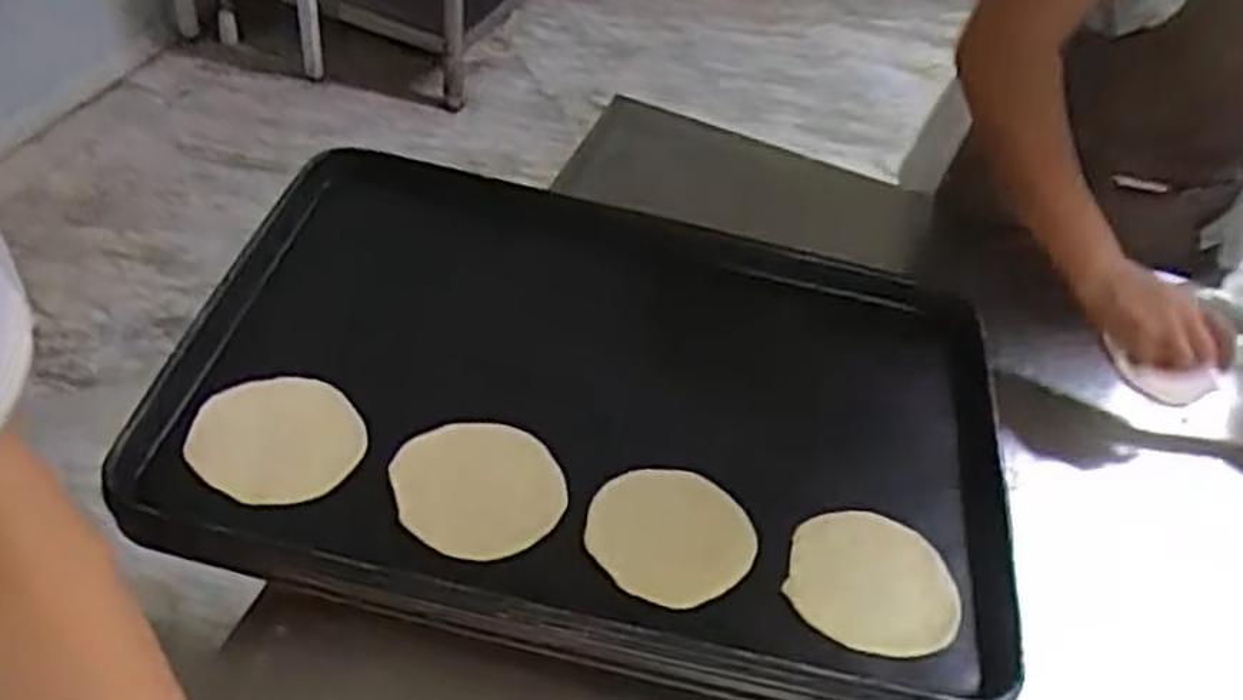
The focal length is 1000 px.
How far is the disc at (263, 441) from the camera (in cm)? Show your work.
Opposite edges: (183, 443), (367, 443)
Physical size ≈ 12.6 cm
Size in the image = 367 - 183 = 184 px
Depth = focal length × physical size / size in the image = 1000 × 12.6 / 184 = 68.5 cm
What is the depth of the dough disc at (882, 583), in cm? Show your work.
Opposite edges: (781, 588), (958, 588)
Physical size ≈ 12.3 cm
Size in the image = 958 - 781 = 177 px
Depth = focal length × physical size / size in the image = 1000 × 12.3 / 177 = 69.5 cm
